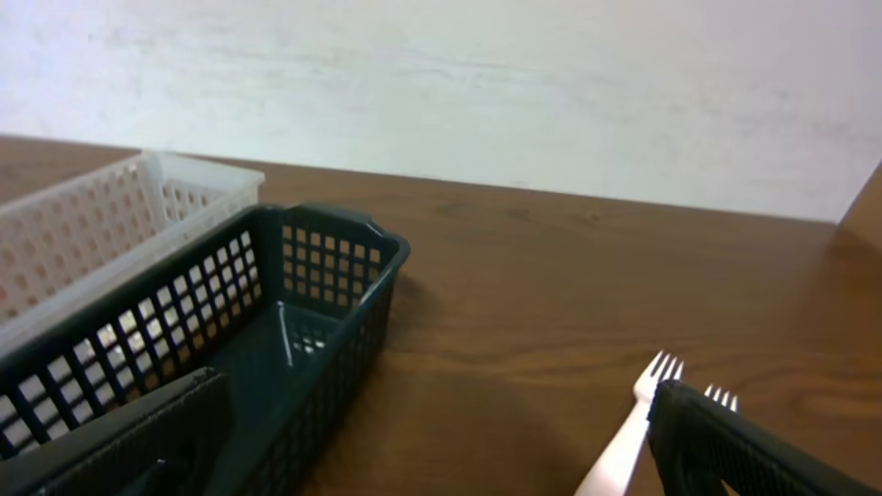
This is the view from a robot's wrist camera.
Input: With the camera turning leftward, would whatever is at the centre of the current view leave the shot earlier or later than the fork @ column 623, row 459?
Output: later
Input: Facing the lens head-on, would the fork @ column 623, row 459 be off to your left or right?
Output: left
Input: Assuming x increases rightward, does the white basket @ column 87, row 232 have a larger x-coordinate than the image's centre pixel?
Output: no
